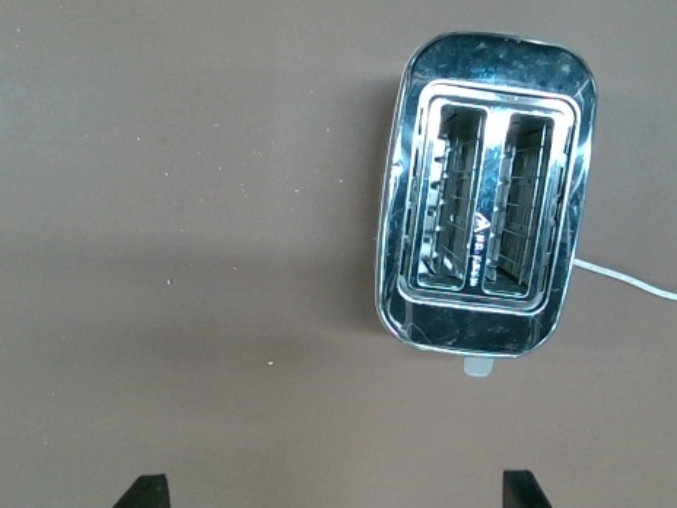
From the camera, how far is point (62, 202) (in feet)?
2.056

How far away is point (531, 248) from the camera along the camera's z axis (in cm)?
43.8

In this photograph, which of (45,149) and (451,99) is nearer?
(451,99)

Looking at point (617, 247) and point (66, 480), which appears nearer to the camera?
point (617, 247)

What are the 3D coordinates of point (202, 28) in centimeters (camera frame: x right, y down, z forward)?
(-13.9, -23.1, 59.6)

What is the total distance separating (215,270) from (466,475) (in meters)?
0.373

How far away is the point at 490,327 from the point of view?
0.437m

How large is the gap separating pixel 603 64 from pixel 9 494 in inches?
32.48

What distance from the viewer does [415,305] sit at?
0.439m

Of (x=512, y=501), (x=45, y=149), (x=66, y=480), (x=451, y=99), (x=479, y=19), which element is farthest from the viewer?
(x=66, y=480)

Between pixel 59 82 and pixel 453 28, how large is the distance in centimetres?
41.3

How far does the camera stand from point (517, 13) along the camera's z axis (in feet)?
1.889

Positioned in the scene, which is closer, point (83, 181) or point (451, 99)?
point (451, 99)

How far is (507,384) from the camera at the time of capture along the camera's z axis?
626 mm

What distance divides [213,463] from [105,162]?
35.8cm

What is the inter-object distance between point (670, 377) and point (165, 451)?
1.928ft

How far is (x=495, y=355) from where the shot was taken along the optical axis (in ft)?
1.449

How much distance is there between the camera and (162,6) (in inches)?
23.43

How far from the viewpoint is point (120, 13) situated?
598 millimetres

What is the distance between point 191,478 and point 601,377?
489 mm

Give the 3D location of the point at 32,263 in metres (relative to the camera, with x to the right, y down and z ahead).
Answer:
(-0.334, 0.011, 0.637)

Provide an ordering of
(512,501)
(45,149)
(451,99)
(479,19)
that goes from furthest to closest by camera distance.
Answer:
1. (45,149)
2. (479,19)
3. (451,99)
4. (512,501)

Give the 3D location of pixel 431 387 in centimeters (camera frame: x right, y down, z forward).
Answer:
(10.6, 15.2, 63.2)
